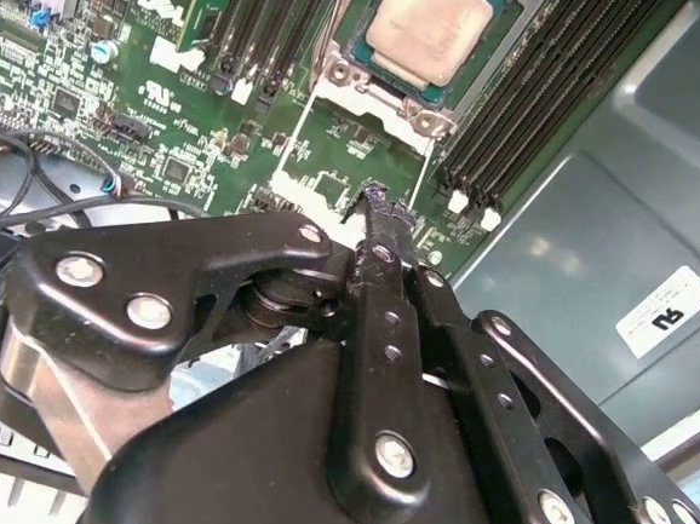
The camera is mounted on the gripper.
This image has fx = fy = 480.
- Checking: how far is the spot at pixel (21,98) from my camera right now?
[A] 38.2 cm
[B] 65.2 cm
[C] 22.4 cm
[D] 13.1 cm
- [C] 22.4 cm
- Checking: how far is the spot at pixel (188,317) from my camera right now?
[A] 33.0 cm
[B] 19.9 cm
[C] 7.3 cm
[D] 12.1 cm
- [C] 7.3 cm
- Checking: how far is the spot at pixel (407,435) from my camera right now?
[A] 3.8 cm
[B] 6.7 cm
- [B] 6.7 cm
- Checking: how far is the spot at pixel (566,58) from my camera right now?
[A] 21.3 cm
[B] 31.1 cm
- [A] 21.3 cm
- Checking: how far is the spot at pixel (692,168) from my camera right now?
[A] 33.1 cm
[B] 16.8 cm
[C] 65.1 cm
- [B] 16.8 cm
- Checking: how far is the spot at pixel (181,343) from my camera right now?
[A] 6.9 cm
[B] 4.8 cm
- [A] 6.9 cm
